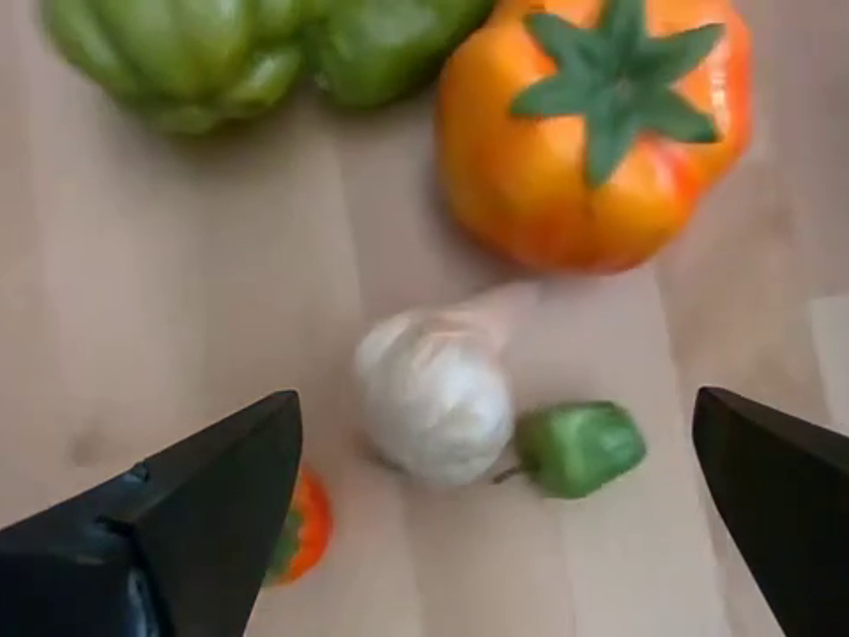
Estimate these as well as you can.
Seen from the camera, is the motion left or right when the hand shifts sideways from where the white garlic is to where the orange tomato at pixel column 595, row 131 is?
right
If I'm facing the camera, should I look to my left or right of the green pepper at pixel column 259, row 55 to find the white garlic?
left
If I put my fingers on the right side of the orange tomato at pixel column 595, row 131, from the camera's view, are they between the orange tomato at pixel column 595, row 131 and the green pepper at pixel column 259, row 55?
no
